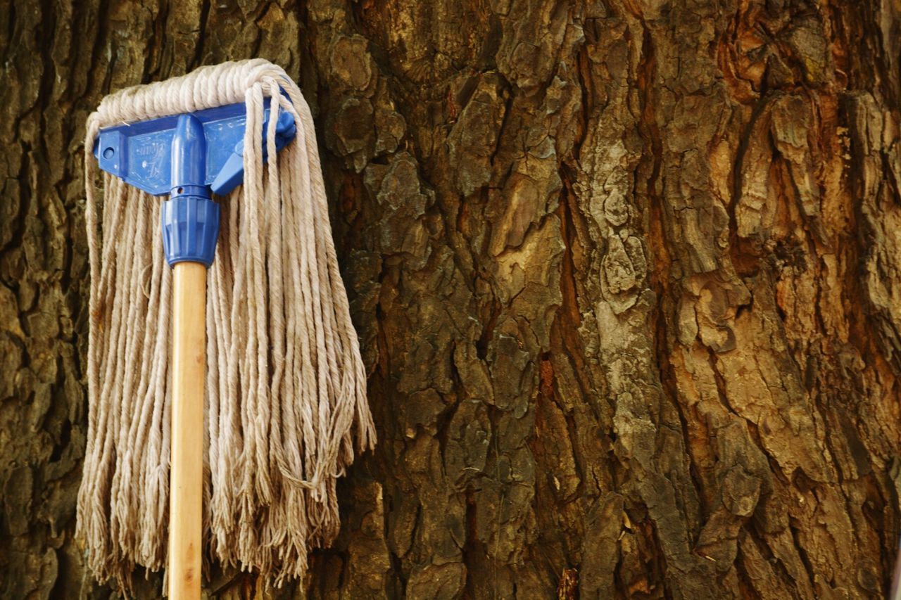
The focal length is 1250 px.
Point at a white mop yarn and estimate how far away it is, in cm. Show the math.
Position in the image: (250, 348)
Edge pixels: (221, 560), (228, 63)
Apparent size = √((228 − 221)² + (560 − 63)²) = 497 px
Physical size ≈ 37.4 cm
Distance = focal length × physical size ÷ apparent size = 1250 × 37.4 ÷ 497 = 94.1 cm
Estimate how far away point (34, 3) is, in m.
1.041
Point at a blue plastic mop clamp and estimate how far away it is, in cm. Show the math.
Position in the image: (187, 169)
Edge pixels: (144, 190), (292, 116)
Apparent size = √((292 − 144)² + (190 − 116)²) = 165 px
Physical size ≈ 12.4 cm
Distance = focal length × physical size ÷ apparent size = 1250 × 12.4 ÷ 165 = 93.9 cm
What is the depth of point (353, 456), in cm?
94.5
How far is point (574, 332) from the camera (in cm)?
97.3
